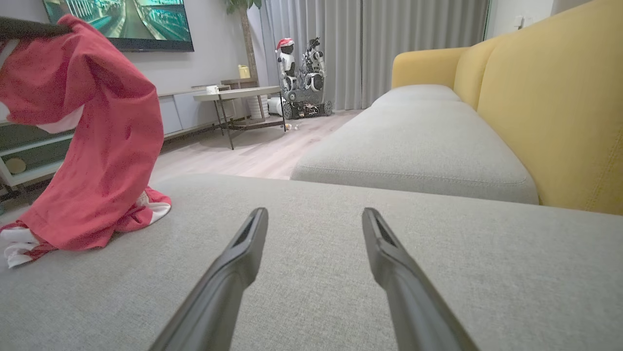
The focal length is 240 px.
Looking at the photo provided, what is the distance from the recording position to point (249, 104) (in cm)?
333.3

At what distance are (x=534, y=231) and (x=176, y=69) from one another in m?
3.036

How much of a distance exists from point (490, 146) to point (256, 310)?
2.210 ft

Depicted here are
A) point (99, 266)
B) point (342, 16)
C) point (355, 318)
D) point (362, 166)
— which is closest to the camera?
point (355, 318)

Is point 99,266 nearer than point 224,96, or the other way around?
point 99,266

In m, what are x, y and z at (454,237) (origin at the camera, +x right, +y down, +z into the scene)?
(0.148, 0.044, 0.248)

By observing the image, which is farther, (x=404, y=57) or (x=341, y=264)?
(x=404, y=57)

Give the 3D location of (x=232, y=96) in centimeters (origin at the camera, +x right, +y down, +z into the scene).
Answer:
(-64.1, -79.2, 193.2)

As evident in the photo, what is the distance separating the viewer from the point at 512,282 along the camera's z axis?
0.620ft

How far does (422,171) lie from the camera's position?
519 millimetres

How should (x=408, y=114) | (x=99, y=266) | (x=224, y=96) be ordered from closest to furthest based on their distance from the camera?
(x=99, y=266)
(x=408, y=114)
(x=224, y=96)

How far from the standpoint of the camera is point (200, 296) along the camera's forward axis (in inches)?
2.62

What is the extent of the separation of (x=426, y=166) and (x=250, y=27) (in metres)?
3.594

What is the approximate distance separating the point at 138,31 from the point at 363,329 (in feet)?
9.451

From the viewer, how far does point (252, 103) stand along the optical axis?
10.902 ft

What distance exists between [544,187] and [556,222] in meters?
0.293

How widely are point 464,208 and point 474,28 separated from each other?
352.9cm

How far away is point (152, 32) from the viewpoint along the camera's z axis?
2144 mm

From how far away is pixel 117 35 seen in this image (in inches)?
74.87

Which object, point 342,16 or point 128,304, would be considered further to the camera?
point 342,16

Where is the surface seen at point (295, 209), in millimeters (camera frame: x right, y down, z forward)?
(-23, 20, 329)

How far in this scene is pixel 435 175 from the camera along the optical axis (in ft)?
1.665

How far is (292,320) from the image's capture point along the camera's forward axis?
180 mm
